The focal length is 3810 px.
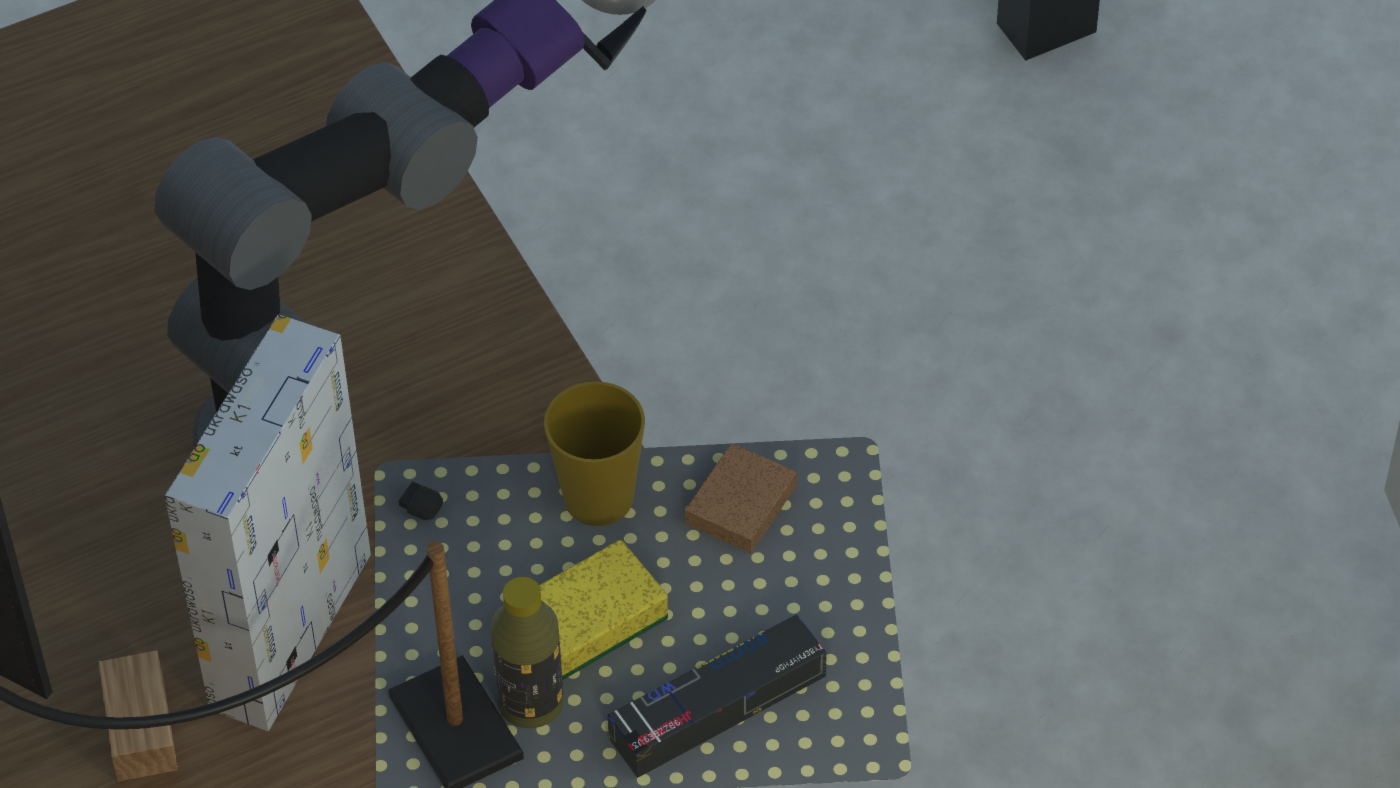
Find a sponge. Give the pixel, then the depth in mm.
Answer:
(603, 605), 3162 mm

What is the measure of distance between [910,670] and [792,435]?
34.9 centimetres

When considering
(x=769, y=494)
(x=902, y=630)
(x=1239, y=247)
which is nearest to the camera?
(x=769, y=494)

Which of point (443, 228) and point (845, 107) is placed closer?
point (443, 228)

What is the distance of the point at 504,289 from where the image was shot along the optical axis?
3.414m

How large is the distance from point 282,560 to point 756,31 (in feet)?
6.257

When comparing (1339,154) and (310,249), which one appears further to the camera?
(1339,154)

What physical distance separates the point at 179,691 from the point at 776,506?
1.726 ft

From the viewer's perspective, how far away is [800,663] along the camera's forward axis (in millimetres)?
3122

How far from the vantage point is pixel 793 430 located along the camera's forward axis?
4422 millimetres

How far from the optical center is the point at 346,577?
3197mm

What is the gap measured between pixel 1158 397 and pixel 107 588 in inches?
63.42

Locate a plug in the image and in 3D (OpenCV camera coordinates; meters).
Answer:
(421, 501), at (-0.237, 0.092, 3.250)

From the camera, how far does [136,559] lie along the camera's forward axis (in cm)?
323.9

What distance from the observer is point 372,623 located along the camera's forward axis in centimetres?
295.1

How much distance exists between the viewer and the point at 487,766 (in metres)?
3.093

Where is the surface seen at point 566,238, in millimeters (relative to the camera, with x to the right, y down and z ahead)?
(-161, -188, 4602)

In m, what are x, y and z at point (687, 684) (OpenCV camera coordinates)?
(-0.010, 0.237, 3.111)

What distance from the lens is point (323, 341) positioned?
2994 mm
